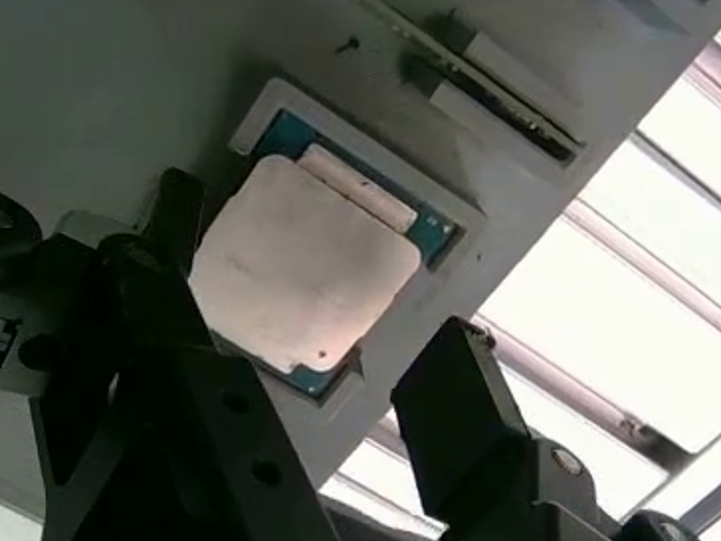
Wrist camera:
The distance of the cpu at x=298, y=270 from point x=333, y=442 is about 0.061 m.
Relative to the camera, the cpu at x=298, y=270 sits at a depth of 0.172 m.
Between point x=531, y=195 and point x=583, y=432, the one that comes first in depth is point x=531, y=195.
The image puts point x=333, y=442 at a depth of 0.211 m.
From the lens, point x=504, y=298 is about 0.205 m away.
